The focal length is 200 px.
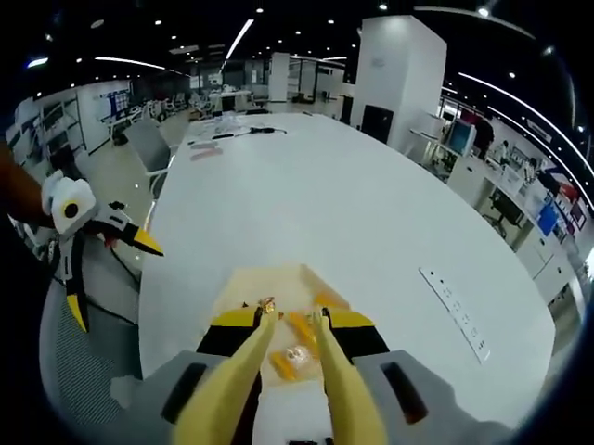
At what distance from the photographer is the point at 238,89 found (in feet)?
16.756

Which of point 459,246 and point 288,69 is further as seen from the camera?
point 288,69

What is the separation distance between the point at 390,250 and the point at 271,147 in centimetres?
67.0

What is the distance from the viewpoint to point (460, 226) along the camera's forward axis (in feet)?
1.669

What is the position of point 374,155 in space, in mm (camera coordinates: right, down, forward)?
(404, -344, 893)

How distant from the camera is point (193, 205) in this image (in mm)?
490

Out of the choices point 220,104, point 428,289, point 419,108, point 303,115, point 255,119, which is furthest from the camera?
point 220,104

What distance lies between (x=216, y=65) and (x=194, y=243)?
719.1 centimetres

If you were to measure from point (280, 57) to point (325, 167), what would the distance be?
251.07 inches

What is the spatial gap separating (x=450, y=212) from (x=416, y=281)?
0.426m

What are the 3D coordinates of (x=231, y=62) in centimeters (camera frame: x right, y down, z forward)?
(-208.5, -533.0, 461.5)

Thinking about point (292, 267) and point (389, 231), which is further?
point (389, 231)

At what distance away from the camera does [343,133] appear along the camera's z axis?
1.169m

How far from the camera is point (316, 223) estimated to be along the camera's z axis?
0.468 m

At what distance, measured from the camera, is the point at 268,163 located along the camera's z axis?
27.77 inches

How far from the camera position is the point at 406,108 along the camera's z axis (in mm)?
2063

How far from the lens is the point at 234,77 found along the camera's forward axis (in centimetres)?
494.2

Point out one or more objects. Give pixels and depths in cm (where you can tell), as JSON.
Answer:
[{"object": "big white table", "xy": [371, 213], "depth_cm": 51.7}, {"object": "pale hexagonal container", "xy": [278, 278], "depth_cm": 33.3}, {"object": "grey mesh chair", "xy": [79, 380]}]
